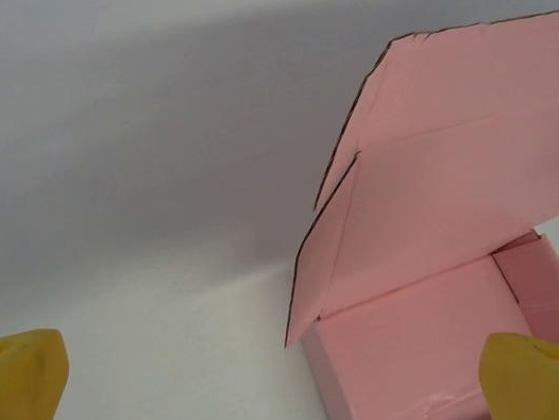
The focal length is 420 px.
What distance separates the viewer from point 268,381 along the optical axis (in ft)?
0.748

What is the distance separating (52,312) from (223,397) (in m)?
0.099

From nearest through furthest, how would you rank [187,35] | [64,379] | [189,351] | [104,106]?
[64,379]
[189,351]
[104,106]
[187,35]

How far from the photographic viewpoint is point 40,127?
0.238m

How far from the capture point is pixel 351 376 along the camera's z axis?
9.41 inches

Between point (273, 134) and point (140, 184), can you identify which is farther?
point (273, 134)

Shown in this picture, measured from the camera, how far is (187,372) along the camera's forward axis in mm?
220

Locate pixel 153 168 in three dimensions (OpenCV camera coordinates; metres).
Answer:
(-0.075, -0.025, 0.246)

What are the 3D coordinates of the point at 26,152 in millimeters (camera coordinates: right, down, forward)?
(-145, -33, 232)

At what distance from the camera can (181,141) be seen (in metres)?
0.255

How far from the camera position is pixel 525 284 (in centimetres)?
27.1

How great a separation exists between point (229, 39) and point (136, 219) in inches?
5.55

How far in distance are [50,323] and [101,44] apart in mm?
174

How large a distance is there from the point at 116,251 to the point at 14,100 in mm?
111

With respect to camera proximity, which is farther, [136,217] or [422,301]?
[422,301]

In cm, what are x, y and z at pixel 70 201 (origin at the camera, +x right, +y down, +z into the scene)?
(-11.8, -0.5, 23.0)

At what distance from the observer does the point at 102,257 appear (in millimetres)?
225

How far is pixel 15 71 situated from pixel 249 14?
15.9 cm

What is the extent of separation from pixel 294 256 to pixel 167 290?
3.00 inches

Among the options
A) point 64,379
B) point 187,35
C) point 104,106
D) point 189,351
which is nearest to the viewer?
point 64,379

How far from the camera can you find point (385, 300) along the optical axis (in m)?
0.257

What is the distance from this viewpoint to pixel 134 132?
25.0cm
